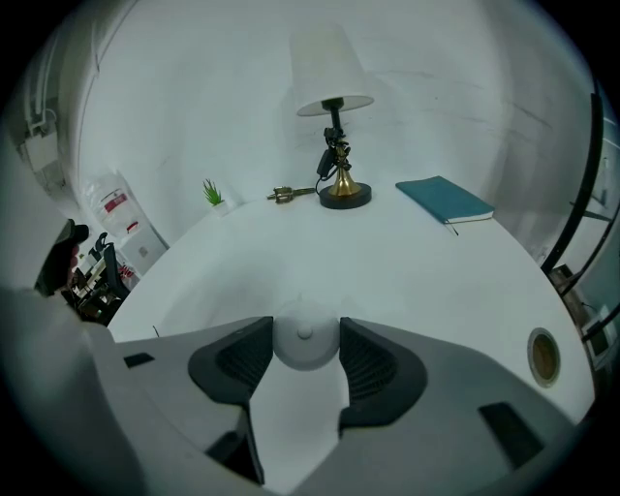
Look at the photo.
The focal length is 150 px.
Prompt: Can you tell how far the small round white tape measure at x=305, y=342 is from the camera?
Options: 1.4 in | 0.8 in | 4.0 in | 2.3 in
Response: 4.0 in

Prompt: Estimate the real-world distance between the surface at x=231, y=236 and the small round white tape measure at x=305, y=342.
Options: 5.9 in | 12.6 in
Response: 12.6 in

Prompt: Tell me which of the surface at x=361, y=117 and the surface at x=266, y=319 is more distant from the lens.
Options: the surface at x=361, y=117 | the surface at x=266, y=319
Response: the surface at x=361, y=117

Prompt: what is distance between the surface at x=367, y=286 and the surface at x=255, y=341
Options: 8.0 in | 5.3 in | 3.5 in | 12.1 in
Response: 5.3 in

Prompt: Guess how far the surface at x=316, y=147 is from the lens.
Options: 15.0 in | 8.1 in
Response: 15.0 in

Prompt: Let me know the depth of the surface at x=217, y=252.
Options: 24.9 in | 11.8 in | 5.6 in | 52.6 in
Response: 11.8 in

